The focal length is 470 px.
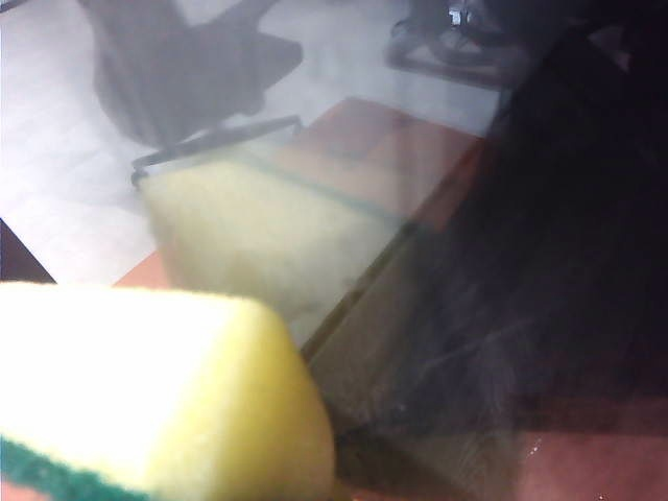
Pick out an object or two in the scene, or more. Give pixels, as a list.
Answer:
- sponge (158, 387)
- glass (543, 188)

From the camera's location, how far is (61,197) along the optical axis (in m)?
0.562

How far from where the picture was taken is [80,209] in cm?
54.5

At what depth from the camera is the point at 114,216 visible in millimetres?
532

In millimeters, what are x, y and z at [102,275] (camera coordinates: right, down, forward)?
(-239, 26, 481)

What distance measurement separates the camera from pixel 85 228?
0.526 m

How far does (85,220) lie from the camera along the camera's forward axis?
1.749 ft

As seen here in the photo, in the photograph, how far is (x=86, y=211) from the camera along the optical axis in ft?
1.781

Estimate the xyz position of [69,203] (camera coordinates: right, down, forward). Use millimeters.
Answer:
(-314, -53, 554)

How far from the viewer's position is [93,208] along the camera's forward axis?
0.544 m

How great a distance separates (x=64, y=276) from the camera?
19.11 inches
